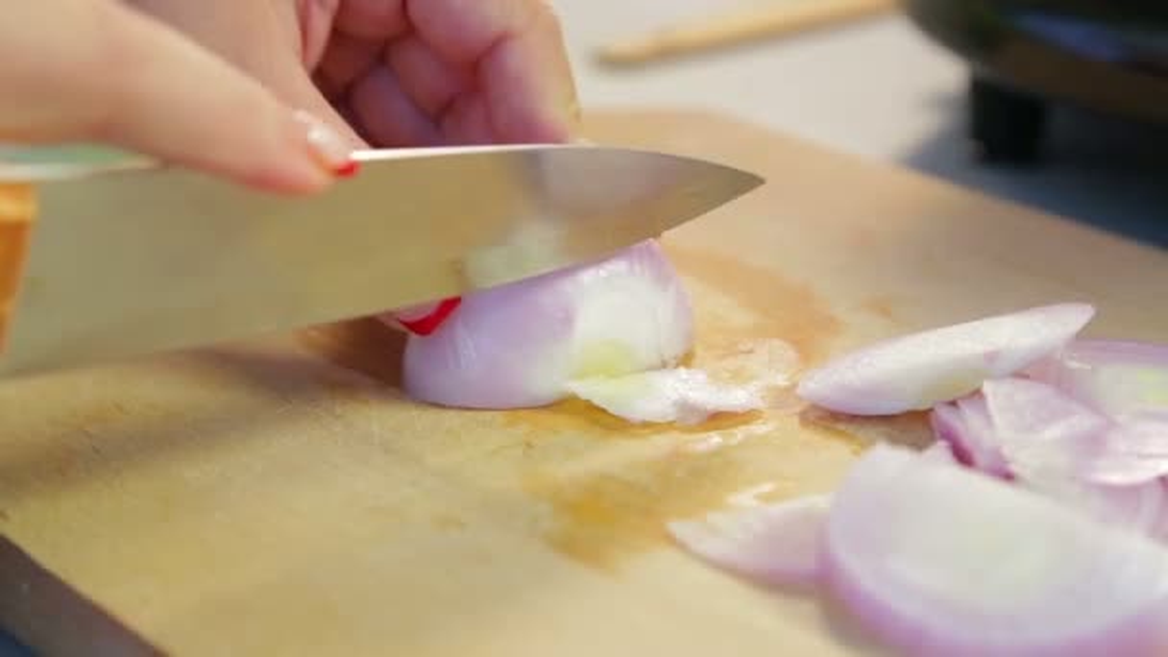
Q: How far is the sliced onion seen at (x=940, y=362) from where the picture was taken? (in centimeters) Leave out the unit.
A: 43.3
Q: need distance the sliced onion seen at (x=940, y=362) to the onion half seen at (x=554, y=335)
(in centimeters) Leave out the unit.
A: 6.9
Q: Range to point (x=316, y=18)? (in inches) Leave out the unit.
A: 19.3
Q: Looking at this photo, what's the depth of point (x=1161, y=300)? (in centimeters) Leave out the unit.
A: 48.3
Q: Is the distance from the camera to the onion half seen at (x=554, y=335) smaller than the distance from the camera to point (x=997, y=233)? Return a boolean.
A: true
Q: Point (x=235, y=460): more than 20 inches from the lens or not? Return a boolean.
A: false
